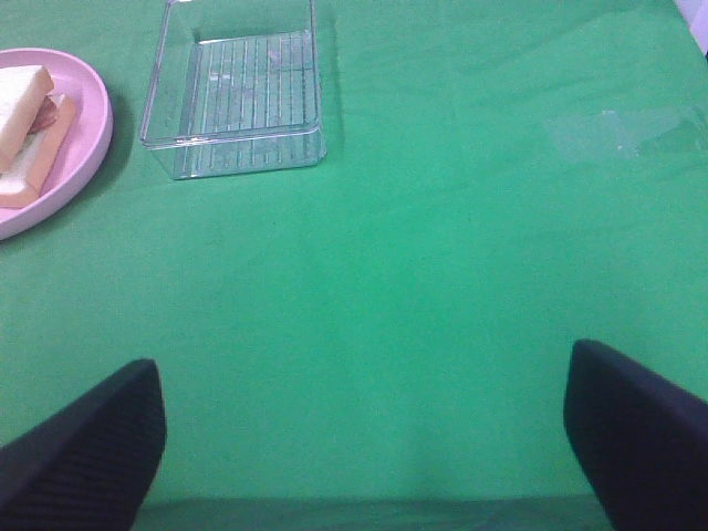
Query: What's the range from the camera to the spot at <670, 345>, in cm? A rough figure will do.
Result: 33 cm
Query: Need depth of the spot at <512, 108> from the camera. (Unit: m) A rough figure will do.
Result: 0.45 m
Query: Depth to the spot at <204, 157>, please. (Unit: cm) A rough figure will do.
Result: 42 cm
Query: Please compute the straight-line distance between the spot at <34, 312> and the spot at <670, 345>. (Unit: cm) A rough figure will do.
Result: 41 cm
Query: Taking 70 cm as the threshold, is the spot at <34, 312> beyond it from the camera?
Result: No
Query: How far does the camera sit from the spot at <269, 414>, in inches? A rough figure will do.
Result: 13 in
